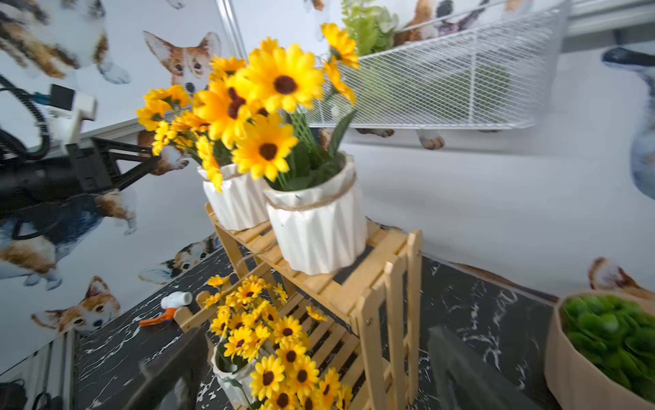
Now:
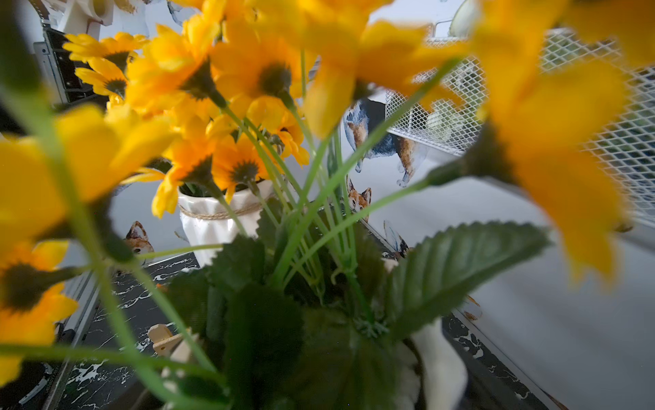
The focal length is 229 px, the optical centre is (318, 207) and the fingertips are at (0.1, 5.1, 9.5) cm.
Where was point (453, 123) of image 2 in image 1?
[346, 110]
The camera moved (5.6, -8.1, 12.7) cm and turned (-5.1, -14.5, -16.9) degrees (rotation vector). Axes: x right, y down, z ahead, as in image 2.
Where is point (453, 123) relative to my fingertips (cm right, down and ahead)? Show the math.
Same point in image 1: (346, 110)
Lens distortion: small, but non-square pixels can throw off triangulation
Estimated depth ≈ 25.5 cm
Right of the camera ≈ 15.2 cm
Down from the camera ≈ -8.7 cm
From the fingertips = (right, down, depth) - fingertips = (15.2, -8.7, 25.5) - (0.1, 5.1, 9.5) = (15.1, -13.8, 16.0) cm
Between the fingers? no
